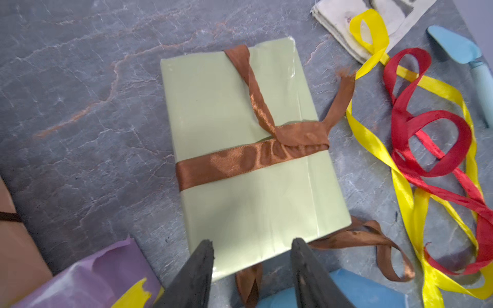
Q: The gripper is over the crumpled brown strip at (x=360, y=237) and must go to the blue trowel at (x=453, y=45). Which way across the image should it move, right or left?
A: right
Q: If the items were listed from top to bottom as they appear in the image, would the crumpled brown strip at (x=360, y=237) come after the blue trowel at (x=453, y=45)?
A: yes
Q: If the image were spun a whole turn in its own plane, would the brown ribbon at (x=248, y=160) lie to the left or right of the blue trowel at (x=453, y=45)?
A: left
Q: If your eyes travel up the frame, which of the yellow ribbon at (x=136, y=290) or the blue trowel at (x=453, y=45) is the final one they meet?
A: the blue trowel
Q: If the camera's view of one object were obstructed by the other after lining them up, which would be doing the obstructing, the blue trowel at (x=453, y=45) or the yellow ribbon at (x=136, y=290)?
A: the yellow ribbon
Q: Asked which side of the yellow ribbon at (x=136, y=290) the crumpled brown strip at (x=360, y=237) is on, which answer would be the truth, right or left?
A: right
